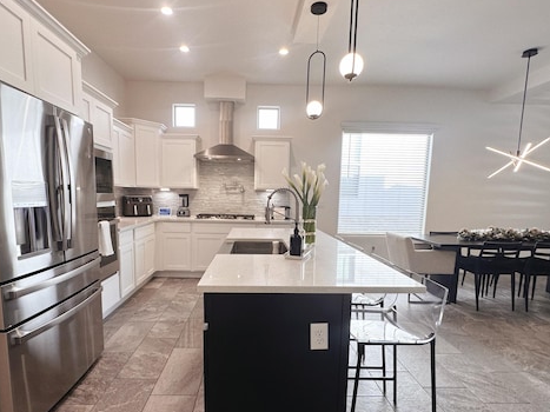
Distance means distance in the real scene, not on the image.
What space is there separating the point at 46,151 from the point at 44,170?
0.37 feet

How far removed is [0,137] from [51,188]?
0.38 meters

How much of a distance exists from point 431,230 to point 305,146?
271 centimetres

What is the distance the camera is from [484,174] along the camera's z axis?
562 cm

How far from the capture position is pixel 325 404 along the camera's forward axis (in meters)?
1.40

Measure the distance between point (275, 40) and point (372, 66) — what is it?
63.6 inches

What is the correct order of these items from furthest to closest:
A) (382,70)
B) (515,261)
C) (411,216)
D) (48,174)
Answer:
1. (411,216)
2. (382,70)
3. (515,261)
4. (48,174)

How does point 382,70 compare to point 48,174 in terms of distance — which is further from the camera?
point 382,70

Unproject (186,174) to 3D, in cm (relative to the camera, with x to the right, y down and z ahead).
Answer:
(-145, -48, 488)

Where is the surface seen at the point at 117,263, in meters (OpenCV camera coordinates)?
(-1.69, 0.62, 3.06)

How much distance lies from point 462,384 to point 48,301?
9.50 feet

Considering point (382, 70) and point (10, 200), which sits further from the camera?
point (382, 70)

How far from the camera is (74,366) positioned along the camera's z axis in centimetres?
189

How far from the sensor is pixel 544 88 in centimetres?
472

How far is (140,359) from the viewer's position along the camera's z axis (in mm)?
2325

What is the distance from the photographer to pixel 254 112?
5.24m

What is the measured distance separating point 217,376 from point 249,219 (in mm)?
3647

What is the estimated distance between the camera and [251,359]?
137 cm

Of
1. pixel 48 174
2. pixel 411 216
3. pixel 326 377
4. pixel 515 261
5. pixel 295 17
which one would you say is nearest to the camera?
pixel 326 377

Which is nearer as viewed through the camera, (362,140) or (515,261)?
(515,261)

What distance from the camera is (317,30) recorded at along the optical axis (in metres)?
3.18

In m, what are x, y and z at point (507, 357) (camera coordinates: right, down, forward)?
(2.01, 1.33, 2.65)

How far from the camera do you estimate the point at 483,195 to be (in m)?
5.63
